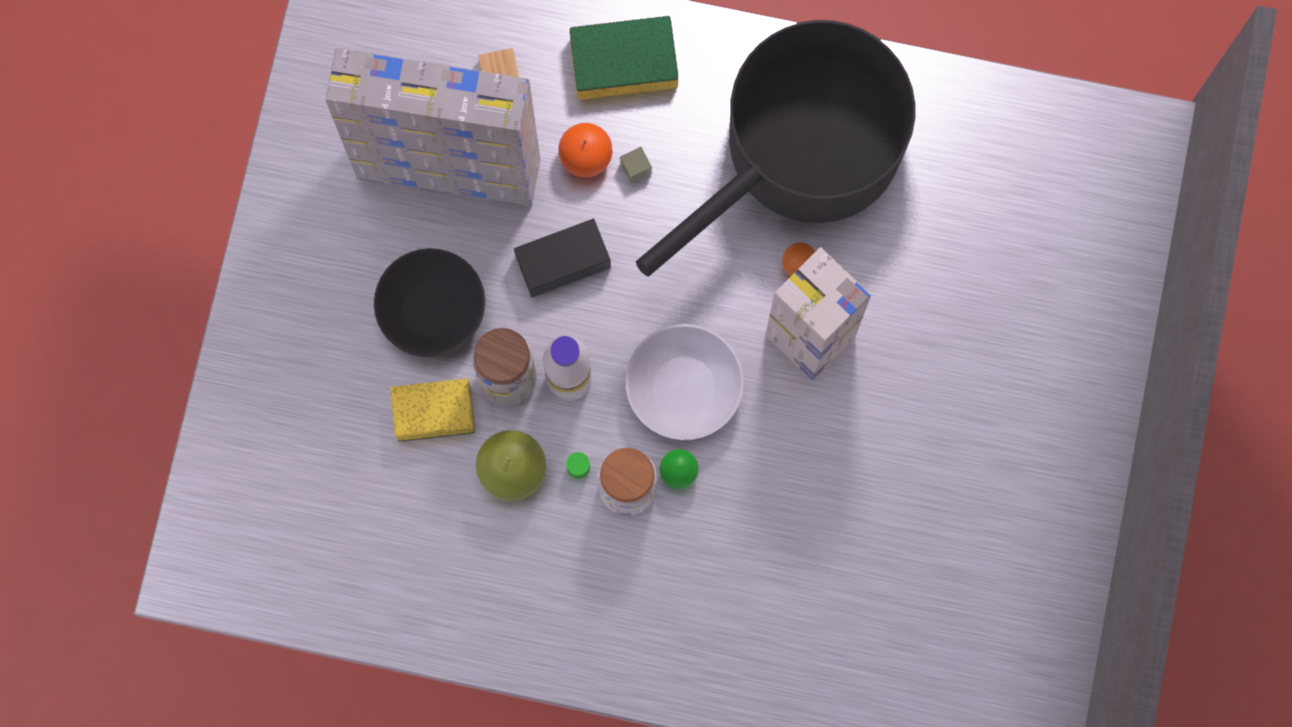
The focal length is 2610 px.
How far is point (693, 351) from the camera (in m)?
2.850
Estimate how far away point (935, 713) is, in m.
2.780
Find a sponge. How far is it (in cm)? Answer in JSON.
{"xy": [624, 57], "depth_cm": 288.7}
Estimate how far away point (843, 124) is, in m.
2.907
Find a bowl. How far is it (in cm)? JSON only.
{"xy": [429, 303], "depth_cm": 286.5}
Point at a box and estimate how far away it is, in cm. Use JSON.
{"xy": [562, 257], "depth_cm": 284.0}
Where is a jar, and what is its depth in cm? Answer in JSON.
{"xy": [627, 482], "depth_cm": 273.3}
